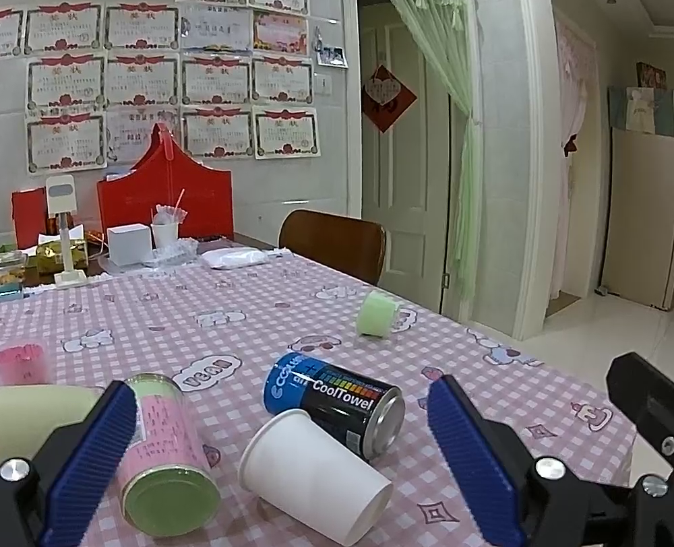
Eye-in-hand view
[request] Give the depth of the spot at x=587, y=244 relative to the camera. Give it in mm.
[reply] Roughly 2847 mm from the viewpoint.
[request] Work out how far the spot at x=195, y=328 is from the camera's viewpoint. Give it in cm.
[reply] The spot at x=195, y=328 sits about 57.9 cm away.
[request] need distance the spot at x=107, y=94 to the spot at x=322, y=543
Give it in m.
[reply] ~1.380 m
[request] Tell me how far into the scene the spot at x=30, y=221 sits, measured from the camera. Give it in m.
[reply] I'd say 0.937 m.
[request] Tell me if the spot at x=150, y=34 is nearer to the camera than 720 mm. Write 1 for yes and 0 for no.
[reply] 0
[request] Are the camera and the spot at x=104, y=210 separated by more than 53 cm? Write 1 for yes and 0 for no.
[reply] 1
